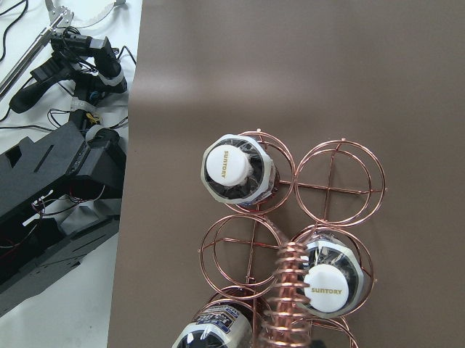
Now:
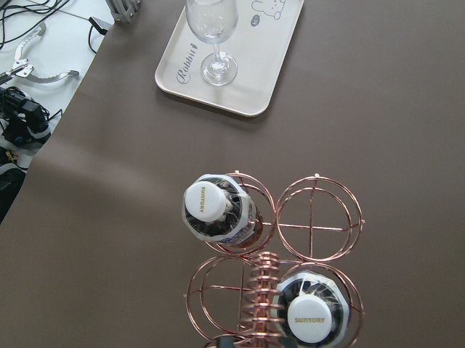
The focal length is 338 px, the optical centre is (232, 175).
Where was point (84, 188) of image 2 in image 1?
[200, 113]
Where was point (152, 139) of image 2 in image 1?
[257, 27]
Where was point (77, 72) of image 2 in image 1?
[122, 1]
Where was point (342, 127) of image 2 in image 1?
out of view
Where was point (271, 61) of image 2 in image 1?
out of view
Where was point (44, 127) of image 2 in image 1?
[118, 69]
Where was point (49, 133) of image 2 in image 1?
[123, 78]
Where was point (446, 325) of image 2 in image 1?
out of view
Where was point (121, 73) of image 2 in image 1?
out of view
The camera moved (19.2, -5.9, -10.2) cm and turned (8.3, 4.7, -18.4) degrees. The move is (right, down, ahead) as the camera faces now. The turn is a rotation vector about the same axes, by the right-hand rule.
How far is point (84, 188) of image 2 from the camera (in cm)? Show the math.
Match in image 1: (200, 113)
Lens distortion: small
Without the rotation = (200, 113) rotated by (-8.3, -4.7, 18.4) degrees = (186, 150)
Parallax in x = 186 - 84 = 102 px
Pixels from centre = 186 - 232 = -46 px
Depth = (focal length * move right - pixels from centre * move ahead) / parallax = (338 * 19.2 - (-46) * (-10.2)) / 102 = (6489.6 - 469.2) / 102 = 6020.4 / 102 = 59.0 cm
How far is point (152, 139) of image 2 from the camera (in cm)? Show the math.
Match in image 1: (257, 27)
Lens distortion: small
Without the rotation = (257, 27) rotated by (-8.3, -4.7, 18.4) degrees = (264, 92)
Parallax in x = 264 - 152 = 112 px
Pixels from centre = 264 - 232 = 32 px
Depth = (focal length * move right - pixels from centre * move ahead) / parallax = (338 * 19.2 - 32 * (-10.2)) / 112 = (6489.6 - (-326.4)) / 112 = 6816 / 112 = 60.9 cm
